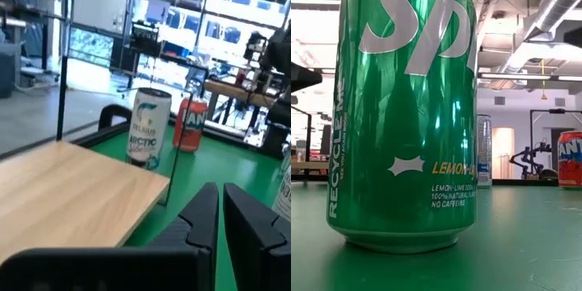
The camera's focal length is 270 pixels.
<question>What's the z-distance of the surface at (242, 19) from the camera? (Unit: m) A rough figure will do. Leave out the unit.</question>
<answer>3.6</answer>
<question>What's the z-distance of the surface at (140, 68) from the camera? (Unit: m) A rough figure will do. Leave out the unit.</question>
<answer>4.2</answer>
<question>What's the z-distance of the surface at (252, 43) from the camera? (Unit: m) A rough figure will do. Leave out the unit.</question>
<answer>0.6</answer>
<question>What's the z-distance of the surface at (195, 51) from the camera? (Unit: m) A rough figure will do. Leave out the unit.</question>
<answer>3.9</answer>
<question>What's the z-distance of the surface at (209, 39) from the camera? (Unit: m) A rough figure will do. Leave out the unit.</question>
<answer>3.8</answer>
